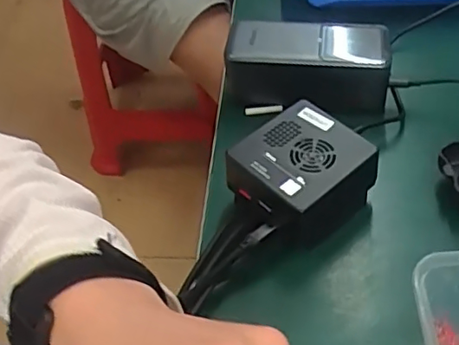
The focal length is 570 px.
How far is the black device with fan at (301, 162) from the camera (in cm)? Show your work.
Endpoints: (255, 130), (353, 214)
True size: about 8.8 cm
Size in pixels = sqrt((353 - 255)^2 + (214 - 130)^2) = 129 px
Distance = focal length * true size / size in pixels = 570 * 8.8 / 129 = 38.9 cm
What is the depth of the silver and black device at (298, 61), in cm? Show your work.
Endpoints: (225, 64), (390, 69)
True size: about 13.6 cm
Size in pixels = sqrt((390 - 225)^2 + (69 - 64)^2) = 165 px
Distance = focal length * true size / size in pixels = 570 * 13.6 / 165 = 47.0 cm
